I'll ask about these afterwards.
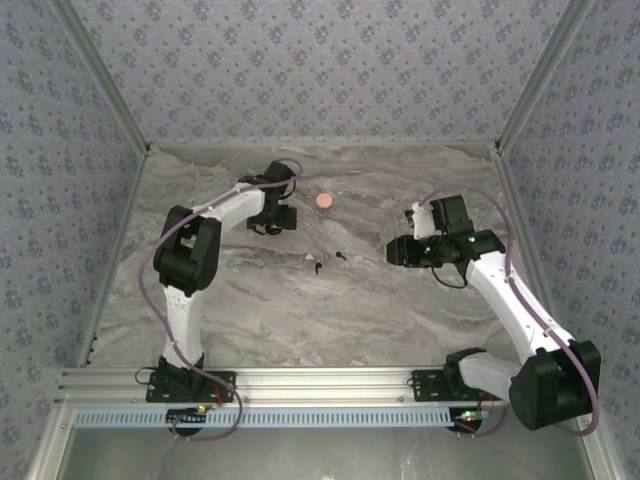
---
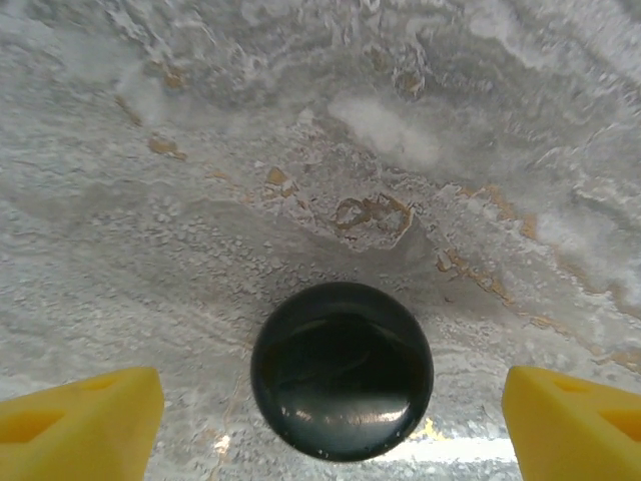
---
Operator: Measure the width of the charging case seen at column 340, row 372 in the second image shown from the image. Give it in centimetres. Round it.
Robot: 5 cm
